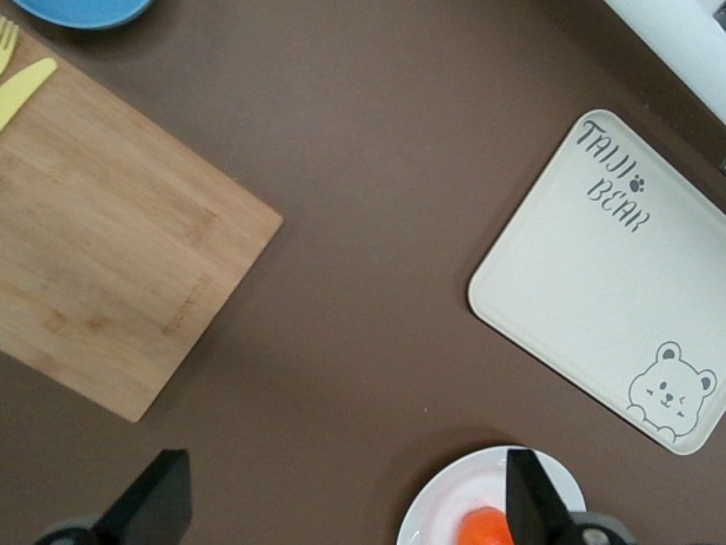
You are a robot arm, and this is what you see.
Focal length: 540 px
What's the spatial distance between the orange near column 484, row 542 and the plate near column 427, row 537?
6.5 cm

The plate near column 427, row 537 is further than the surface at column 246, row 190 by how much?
9.2 cm

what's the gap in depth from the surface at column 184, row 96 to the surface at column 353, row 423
7.4 cm

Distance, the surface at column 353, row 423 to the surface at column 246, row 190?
26.1 cm

